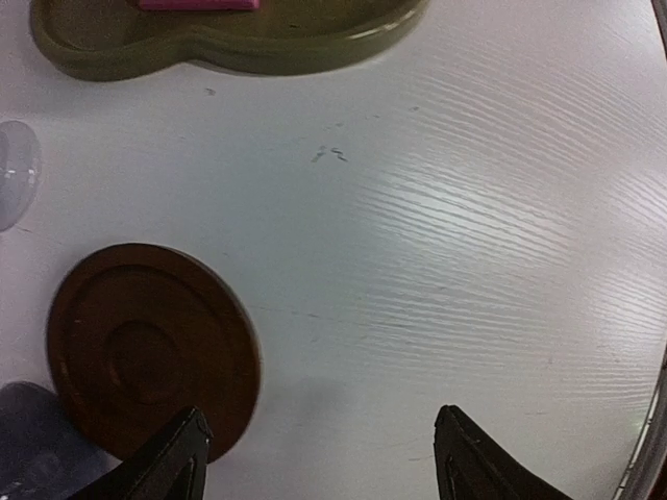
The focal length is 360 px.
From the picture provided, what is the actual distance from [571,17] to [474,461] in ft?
0.903

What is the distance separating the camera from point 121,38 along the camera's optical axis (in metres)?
0.148

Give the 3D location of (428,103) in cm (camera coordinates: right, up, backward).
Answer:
(5.2, 6.9, -16.1)

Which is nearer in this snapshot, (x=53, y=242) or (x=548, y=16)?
(x=53, y=242)

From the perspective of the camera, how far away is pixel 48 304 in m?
0.145

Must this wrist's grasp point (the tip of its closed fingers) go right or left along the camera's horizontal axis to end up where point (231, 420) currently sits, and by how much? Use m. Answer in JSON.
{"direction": "left", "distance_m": 0.040}

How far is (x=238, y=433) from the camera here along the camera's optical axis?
0.141m

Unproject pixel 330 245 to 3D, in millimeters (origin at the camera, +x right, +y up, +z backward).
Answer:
(3, -1, -155)

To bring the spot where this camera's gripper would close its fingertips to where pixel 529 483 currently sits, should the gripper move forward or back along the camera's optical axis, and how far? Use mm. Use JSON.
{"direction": "back", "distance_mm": 42}

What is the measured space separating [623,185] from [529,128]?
84 mm

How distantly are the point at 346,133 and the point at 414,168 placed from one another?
35 millimetres

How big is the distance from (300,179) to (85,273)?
4.26 inches

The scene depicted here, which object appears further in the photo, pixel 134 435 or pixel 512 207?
pixel 512 207

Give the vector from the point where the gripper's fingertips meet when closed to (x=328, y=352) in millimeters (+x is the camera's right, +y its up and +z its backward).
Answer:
(3, 4, -60)

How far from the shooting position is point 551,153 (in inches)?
6.49

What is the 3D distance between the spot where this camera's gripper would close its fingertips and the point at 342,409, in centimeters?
6.5

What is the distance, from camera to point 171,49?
5.70 inches

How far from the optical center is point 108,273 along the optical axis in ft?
0.454

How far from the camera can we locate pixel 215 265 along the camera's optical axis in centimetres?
15.2

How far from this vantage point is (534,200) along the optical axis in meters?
0.163

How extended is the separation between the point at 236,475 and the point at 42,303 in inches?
5.30

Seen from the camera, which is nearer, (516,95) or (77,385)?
(77,385)

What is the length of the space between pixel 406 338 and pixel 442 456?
0.074 meters

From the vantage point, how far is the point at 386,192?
158 millimetres

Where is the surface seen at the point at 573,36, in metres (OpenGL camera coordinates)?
(0.171, 0.141, -0.171)
